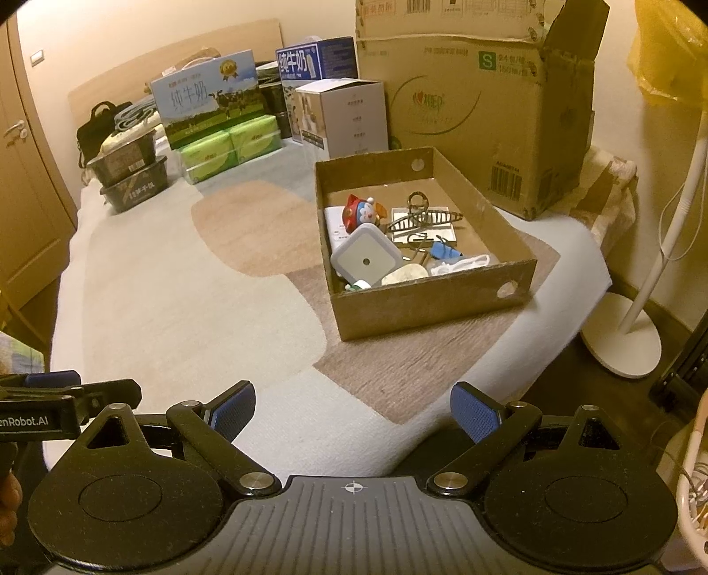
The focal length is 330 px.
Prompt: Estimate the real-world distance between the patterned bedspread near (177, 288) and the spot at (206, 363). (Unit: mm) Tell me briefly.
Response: roughly 163 millimetres

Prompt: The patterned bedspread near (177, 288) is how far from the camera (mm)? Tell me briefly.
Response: Somewhere near 435 millimetres.

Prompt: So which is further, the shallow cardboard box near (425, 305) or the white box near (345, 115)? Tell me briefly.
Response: The white box is more distant.

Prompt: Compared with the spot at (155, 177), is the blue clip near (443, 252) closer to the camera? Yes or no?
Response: yes

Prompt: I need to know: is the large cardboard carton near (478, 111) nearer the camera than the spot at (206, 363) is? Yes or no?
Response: no

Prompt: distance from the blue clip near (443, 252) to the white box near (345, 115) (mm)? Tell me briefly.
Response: I get 329 millimetres.

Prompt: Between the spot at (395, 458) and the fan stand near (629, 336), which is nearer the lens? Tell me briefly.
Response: It looks like the spot at (395, 458) is nearer.

